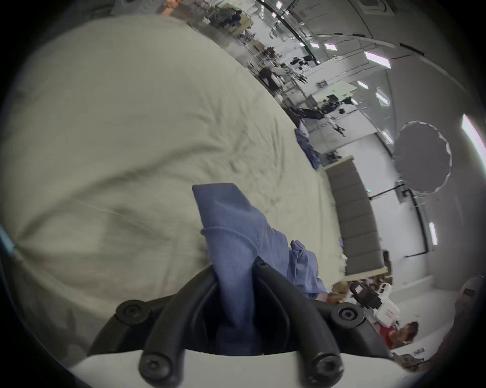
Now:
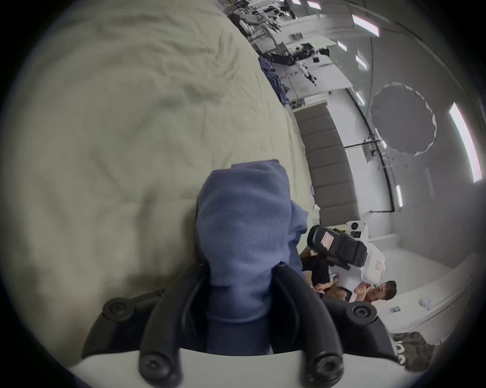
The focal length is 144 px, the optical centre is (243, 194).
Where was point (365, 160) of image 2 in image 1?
[398, 203]
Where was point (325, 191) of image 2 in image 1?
[352, 242]
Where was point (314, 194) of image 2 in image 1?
[343, 246]
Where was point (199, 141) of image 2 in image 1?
[275, 224]
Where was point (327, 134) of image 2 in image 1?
[354, 189]
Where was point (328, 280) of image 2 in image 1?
hidden
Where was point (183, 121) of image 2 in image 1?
[270, 217]
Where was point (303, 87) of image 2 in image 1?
[333, 139]
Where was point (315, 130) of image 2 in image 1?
[344, 186]
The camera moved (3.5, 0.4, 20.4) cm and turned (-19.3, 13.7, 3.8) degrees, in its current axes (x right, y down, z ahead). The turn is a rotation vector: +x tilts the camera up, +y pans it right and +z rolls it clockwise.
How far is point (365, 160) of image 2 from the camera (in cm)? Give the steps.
Match in image 1: (398, 203)
Lens distortion: too large to triangulate
Depth by eye ≈ 577.0 cm
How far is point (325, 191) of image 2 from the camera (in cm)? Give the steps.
Match in image 1: (352, 242)
Lens distortion: too large to triangulate
Depth by eye ≈ 100.8 cm
